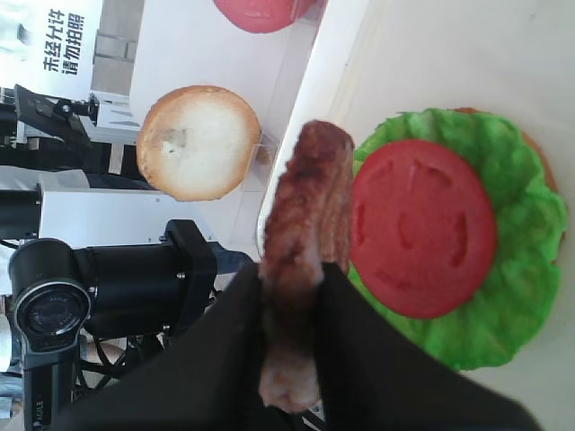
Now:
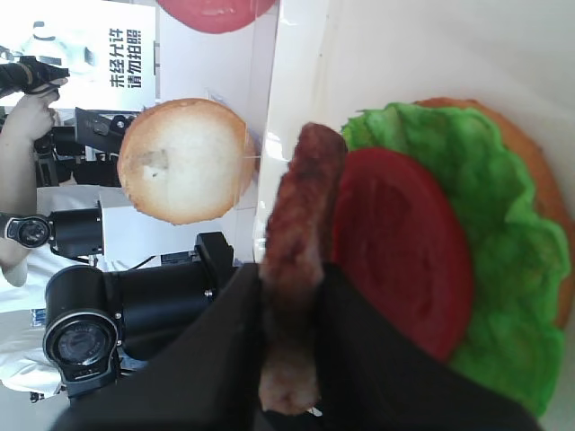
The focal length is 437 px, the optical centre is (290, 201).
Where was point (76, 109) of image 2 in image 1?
[18, 88]
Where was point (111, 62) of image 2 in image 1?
[47, 44]
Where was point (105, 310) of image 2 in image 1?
[81, 282]
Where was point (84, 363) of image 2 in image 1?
[56, 333]
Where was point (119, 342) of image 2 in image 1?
[90, 316]
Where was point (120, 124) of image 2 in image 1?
[66, 108]
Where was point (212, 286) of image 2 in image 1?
[186, 269]
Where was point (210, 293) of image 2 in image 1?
[183, 275]
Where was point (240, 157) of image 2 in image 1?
[247, 146]
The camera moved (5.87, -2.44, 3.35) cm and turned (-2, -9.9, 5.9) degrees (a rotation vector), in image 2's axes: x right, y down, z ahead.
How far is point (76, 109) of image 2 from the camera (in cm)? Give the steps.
Match in image 1: (18, 88)
Lens distortion: small
Corrected for the turn = (18, 88) rotated by (2, 9.9, -5.9) degrees = (102, 105)
Parallax in x = 102 - 76 = 26 px
Pixels from centre = 102 - 290 = -188 px
Depth = (focal length × move right - pixels from centre × move ahead) / parallax = (437 × 5.87 - (-188) × 3.35) / 26 = (2565.19 - (-629.8)) / 26 = 3194.99 / 26 = 122.9 cm
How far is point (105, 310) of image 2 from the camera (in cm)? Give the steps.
Match in image 1: (81, 282)
Lens distortion: small
Corrected for the turn = (81, 282) rotated by (2, 9.9, -5.9) degrees = (176, 278)
Parallax in x = 176 - 105 = 71 px
Pixels from centre = 176 - 290 = -114 px
Depth = (focal length × move right - pixels from centre × move ahead) / parallax = (437 × 5.87 - (-114) × 3.35) / 71 = (2565.19 - (-381.9)) / 71 = 2947.09 / 71 = 41.5 cm
